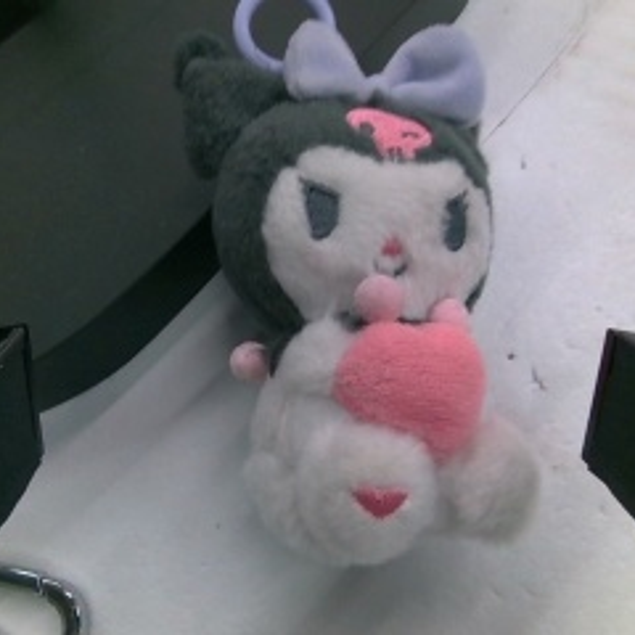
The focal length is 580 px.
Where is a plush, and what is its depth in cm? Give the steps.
Pixel: (334, 149)
Endpoints: (240, 293), (491, 252)
Span in pixels = sqrt((491 - 240)**2 + (293 - 252)**2) = 254 px
True span ~ 5.5 cm
Depth = focal length * true span / span in pixels = 580 * 5.5 / 254 = 12.6 cm
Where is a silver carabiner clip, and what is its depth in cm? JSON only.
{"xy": [3, 575], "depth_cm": 14.6}
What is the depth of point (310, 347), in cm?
11.0
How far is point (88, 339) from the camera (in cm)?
14.5
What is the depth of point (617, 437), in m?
0.089
